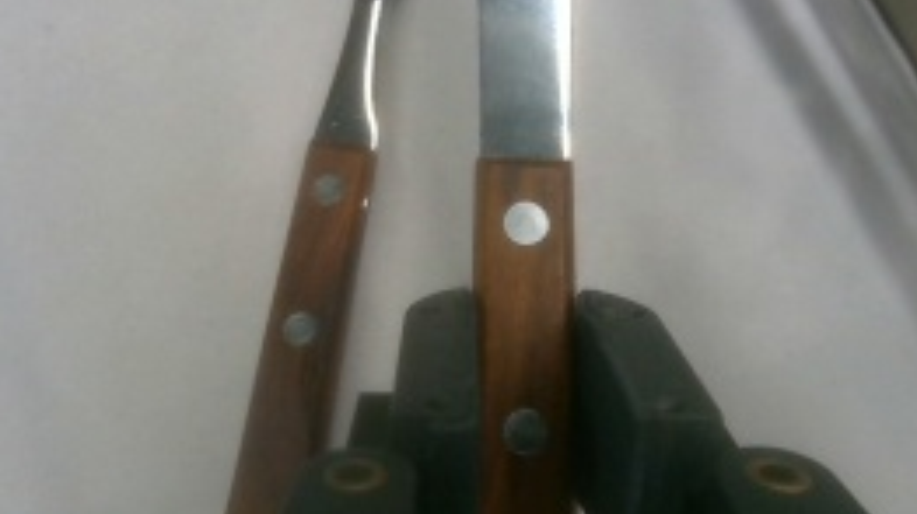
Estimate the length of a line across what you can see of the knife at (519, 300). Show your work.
True span ≈ 1.1 cm
Opposite edges: (481, 300), (572, 300)
Apparent span = 572 − 481 = 91 px
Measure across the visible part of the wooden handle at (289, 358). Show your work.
True span ≈ 1.4 cm
Opposite edges: (263, 353), (338, 369)
Apparent span = √((338 − 263)² + (369 − 353)²) = 77 px
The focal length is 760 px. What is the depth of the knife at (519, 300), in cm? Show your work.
Distance from the camera = focal length × true span ÷ apparent span = 760 × 1.1 ÷ 91 = 9.2 cm
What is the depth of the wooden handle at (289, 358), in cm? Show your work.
Distance from the camera = focal length × true span ÷ apparent span = 760 × 1.4 ÷ 77 = 13.8 cm
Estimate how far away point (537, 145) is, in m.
0.09
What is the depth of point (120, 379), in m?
0.15
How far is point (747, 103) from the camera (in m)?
0.15
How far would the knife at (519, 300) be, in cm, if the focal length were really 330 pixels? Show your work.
Distance from the camera = focal length × true span ÷ apparent span = 330 × 1.1 ÷ 91 = 4.0 cm
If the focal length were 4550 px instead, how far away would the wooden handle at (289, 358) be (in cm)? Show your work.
Distance from the camera = focal length × true span ÷ apparent span = 4550 × 1.4 ÷ 77 = 82.7 cm
